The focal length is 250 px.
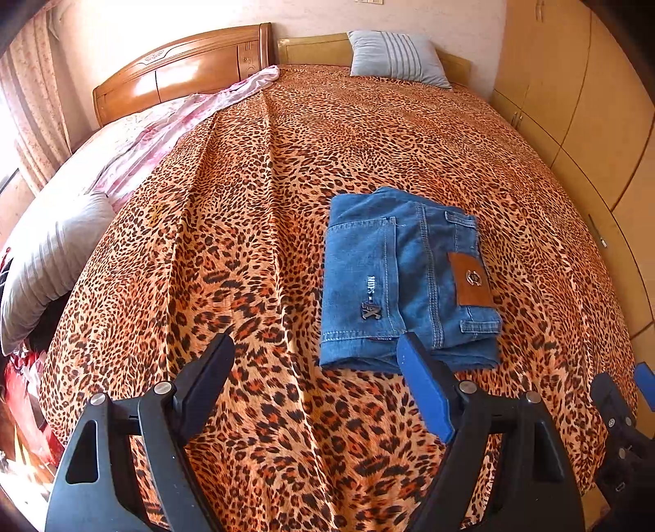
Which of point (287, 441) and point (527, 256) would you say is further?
point (527, 256)

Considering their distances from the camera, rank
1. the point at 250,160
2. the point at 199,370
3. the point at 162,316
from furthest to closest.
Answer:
1. the point at 250,160
2. the point at 162,316
3. the point at 199,370

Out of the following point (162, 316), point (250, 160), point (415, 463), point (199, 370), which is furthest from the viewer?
point (250, 160)

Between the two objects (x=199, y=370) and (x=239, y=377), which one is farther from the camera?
(x=239, y=377)

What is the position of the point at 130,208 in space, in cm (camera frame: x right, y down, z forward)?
(-39.8, -13.1, 42.7)

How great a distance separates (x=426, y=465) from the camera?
18.3cm

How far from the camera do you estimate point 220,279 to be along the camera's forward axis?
31.8 cm

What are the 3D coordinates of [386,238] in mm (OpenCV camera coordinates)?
(84, -36, 291)

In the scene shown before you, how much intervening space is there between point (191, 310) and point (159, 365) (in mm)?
84

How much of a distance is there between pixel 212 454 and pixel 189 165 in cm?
54.7

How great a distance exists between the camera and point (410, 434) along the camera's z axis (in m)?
0.205

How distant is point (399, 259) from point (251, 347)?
0.193 meters

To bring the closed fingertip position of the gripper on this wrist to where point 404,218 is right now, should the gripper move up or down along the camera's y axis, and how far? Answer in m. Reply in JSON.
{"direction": "up", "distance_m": 0.099}

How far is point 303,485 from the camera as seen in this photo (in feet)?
0.590

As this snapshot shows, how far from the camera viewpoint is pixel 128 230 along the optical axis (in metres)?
0.386

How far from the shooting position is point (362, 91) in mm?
777

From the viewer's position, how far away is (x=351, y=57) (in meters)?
1.110

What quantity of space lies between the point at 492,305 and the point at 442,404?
240mm

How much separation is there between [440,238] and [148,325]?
0.402 m

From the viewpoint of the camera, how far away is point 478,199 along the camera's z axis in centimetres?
40.7

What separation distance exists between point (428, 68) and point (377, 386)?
4.584ft

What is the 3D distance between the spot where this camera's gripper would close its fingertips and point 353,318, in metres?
0.125

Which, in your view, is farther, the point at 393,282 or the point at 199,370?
the point at 393,282

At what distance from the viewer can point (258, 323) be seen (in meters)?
0.286

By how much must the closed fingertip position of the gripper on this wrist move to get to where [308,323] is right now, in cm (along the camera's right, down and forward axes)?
(-0.8, 2.8, 15.4)

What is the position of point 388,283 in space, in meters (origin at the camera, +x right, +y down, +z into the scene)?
(0.076, 0.016, 0.255)

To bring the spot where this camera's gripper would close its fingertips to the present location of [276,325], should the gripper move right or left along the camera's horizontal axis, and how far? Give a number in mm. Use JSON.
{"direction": "left", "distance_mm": 45}
